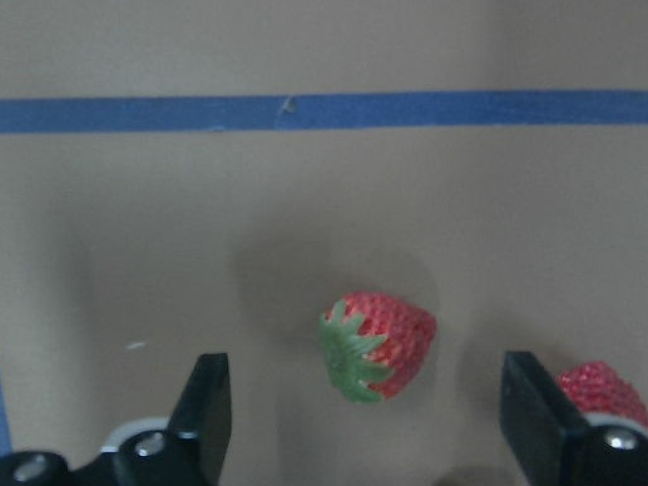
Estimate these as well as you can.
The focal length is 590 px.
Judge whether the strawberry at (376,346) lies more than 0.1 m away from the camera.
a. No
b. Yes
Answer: b
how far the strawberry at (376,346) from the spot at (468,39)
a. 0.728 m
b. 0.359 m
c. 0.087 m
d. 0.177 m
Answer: c
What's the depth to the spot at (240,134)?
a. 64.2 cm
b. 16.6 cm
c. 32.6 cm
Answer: b
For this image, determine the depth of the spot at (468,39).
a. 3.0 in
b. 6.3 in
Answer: b
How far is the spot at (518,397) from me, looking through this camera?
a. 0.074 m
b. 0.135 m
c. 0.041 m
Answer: b
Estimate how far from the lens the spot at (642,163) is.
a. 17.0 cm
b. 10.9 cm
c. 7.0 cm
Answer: a
